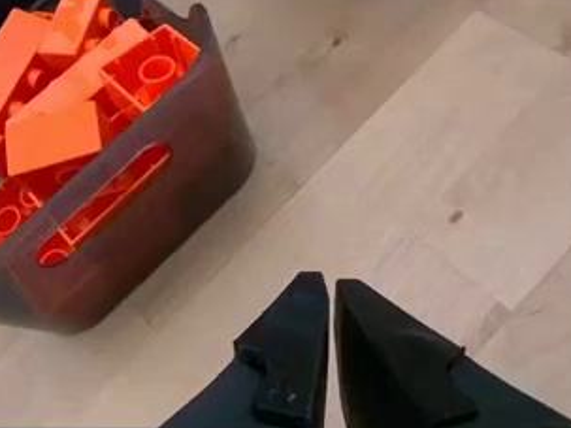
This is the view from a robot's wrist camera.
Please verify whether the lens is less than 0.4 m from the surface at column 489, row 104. yep
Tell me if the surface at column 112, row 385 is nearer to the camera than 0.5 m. yep
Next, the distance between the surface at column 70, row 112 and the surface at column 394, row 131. 0.129 m
